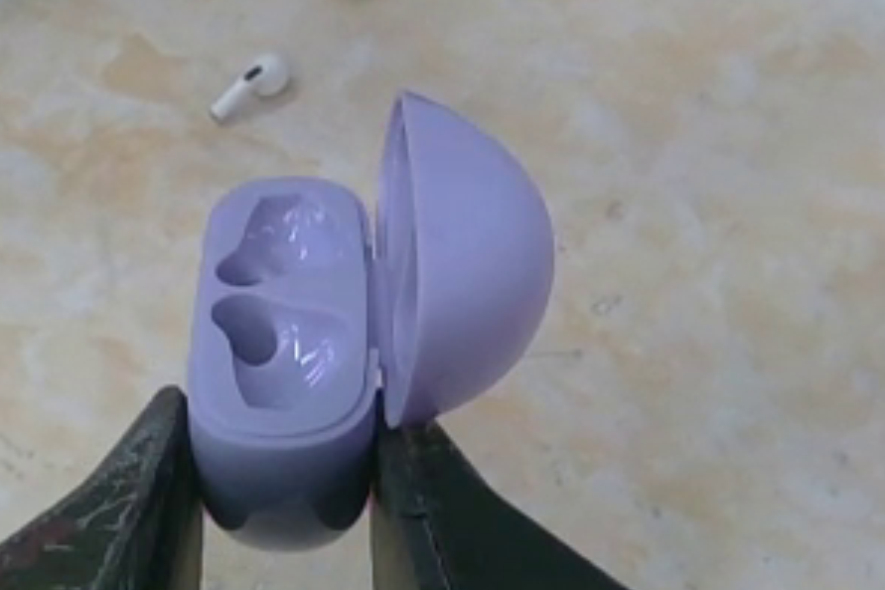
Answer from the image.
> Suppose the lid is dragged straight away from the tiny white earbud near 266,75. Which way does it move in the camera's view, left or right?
right
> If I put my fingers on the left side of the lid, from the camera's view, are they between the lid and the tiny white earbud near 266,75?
yes
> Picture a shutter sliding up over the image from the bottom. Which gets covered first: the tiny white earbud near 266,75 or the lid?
the lid
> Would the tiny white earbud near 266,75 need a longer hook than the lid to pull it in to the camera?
yes
